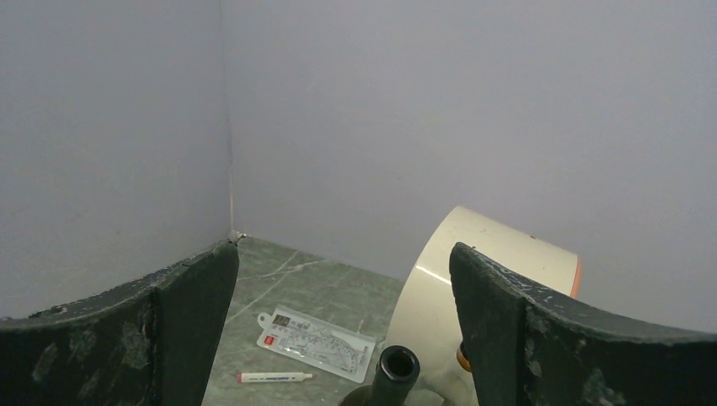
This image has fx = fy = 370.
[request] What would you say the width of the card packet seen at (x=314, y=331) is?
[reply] 75 mm
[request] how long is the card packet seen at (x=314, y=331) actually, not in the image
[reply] 189 mm
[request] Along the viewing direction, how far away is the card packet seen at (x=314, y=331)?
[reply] 596 mm
